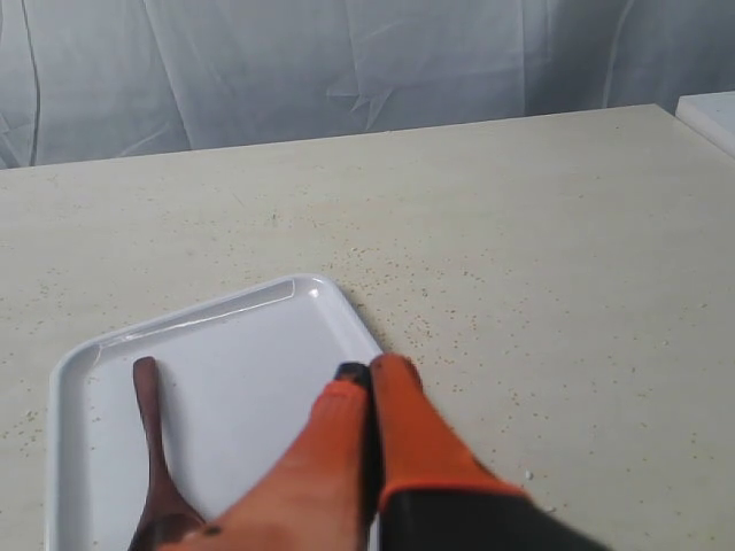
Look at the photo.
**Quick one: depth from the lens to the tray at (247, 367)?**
About 37.1 centimeters.

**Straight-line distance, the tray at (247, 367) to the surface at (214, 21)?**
About 51.6 centimeters.

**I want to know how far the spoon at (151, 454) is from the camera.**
About 31.6 centimeters.

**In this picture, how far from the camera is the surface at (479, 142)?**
About 64.0 centimeters.

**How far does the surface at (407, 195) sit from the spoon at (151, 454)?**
About 32.9 centimeters.

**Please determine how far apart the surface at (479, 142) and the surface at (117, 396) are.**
About 45.3 centimeters.

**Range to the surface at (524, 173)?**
About 57.0 centimeters.

